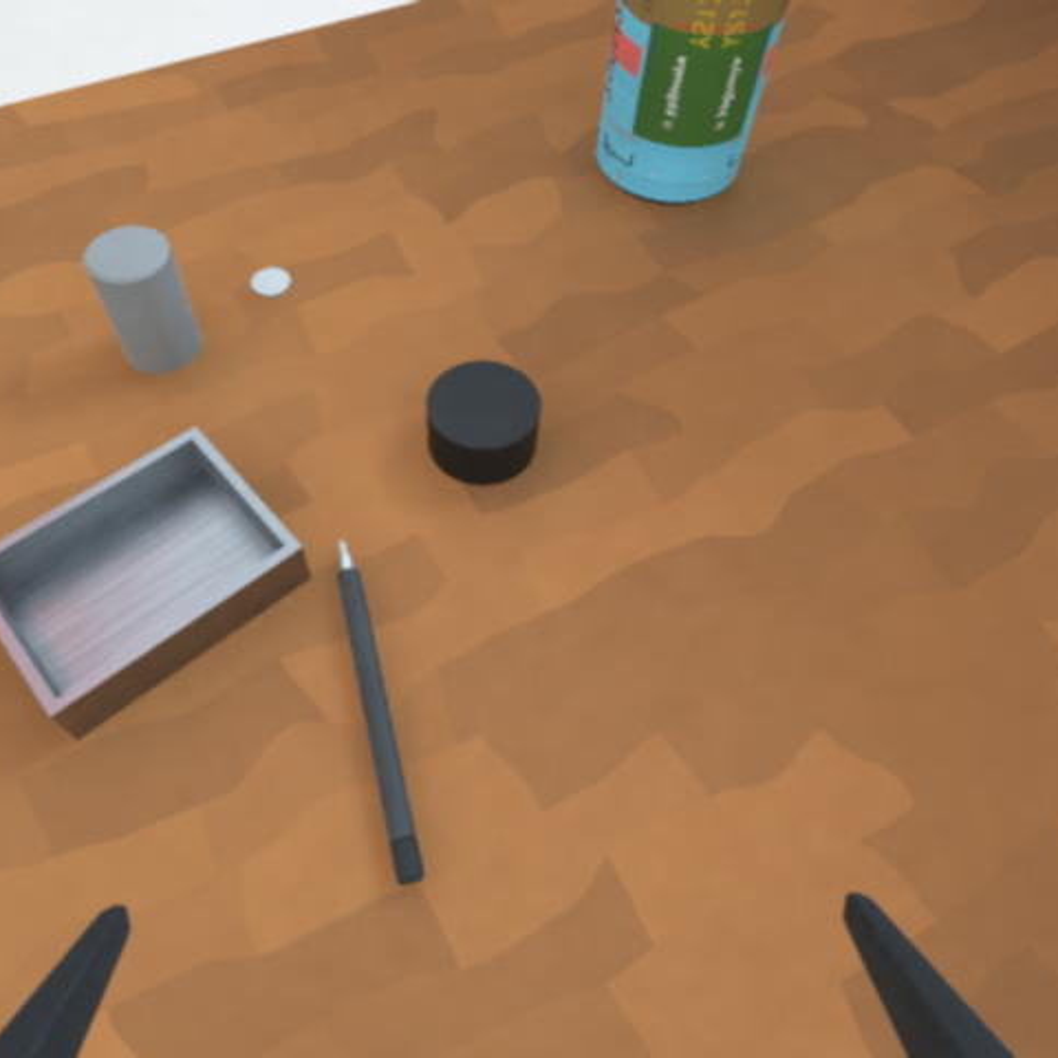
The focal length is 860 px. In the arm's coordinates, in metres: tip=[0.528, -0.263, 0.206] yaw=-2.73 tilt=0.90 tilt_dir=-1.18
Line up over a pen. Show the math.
Pen: pixel (380, 726)
Where the gripper would land, going straight down: (470, 1007)
Offset right in the image ≈ -0.028 m
Offset up in the image ≈ 0.080 m
Image right, in the arm's axes = (cos(yaw), sin(yaw)) = (cos(-2.73), sin(-2.73)) = (-0.916, -0.400)
Image up, in the arm's axes = (-sin(yaw), cos(yaw)) = (0.400, -0.916)
Move = offset right * image right + offset up * image up = -0.028 * (-0.916, -0.400) + 0.080 * (0.400, -0.916) = (0.058, -0.062) m
Goal = tip + move = (0.528, -0.263) + (0.058, -0.062) = (0.586, -0.325) m
Distance to move = sqrt(0.058^2 + (-0.062)^2) = 0.085 m
Lined up to begin with (within 0.02 m)? 0.085 >= 0.02, so no
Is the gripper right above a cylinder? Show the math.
Cylinder: pixel (144, 298)
Where the gripper would land, going straight down: (470, 1007)
Offset right in the image ≈ -0.126 m
Offset up in the image ≈ 0.242 m
Image right, in the arm's axes = (cos(yaw), sin(yaw)) = (cos(-2.73), sin(-2.73)) = (-0.916, -0.400)
Image up, in the arm's axes = (-sin(yaw), cos(yaw)) = (0.400, -0.916)
Move = offset right * image right + offset up * image up = -0.126 * (-0.916, -0.400) + 0.242 * (0.400, -0.916) = (0.212, -0.171) m
Goal = tip + move = (0.528, -0.263) + (0.212, -0.171) = (0.740, -0.434) m
Distance to move = sqrt(0.212^2 + (-0.171)^2) = 0.272 m
Lined up (within 0.02 m)? 0.272 >= 0.02, so no
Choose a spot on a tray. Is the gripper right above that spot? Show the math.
Tray: pixel (133, 580)
Where the gripper would land, going straight down: (470, 1007)
Offset right in the image ≈ -0.122 m
Offset up in the image ≈ 0.137 m
Image right, in the arm's axes = (cos(yaw), sin(yaw)) = (cos(-2.73), sin(-2.73)) = (-0.916, -0.400)
Image up, in the arm's axes = (-sin(yaw), cos(yaw)) = (0.400, -0.916)
Move = offset right * image right + offset up * image up = -0.122 * (-0.916, -0.400) + 0.137 * (0.400, -0.916) = (0.167, -0.077) m
Goal = tip + move = (0.528, -0.263) + (0.167, -0.077) = (0.695, -0.340) m
Distance to move = sqrt(0.167^2 + (-0.077)^2) = 0.184 m
Lined up (within 0.02 m)? 0.184 >= 0.02, so no
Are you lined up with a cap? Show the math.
Cap: pixel (483, 422)
Where the gripper would land, going straight down: (470, 1007)
Offset right in the image ≈ 0.007 m
Offset up in the image ≈ 0.196 m
Image right, in the arm's axes = (cos(yaw), sin(yaw)) = (cos(-2.73), sin(-2.73)) = (-0.916, -0.400)
Image up, in the arm's axes = (-sin(yaw), cos(yaw)) = (0.400, -0.916)
Move = offset right * image right + offset up * image up = 0.007 * (-0.916, -0.400) + 0.196 * (0.400, -0.916) = (0.072, -0.182) m
Goal = tip + move = (0.528, -0.263) + (0.072, -0.182) = (0.600, -0.445) m
Distance to move = sqrt(0.072^2 + (-0.182)^2) = 0.196 m
Lined up (within 0.02 m)? 0.196 >= 0.02, so no
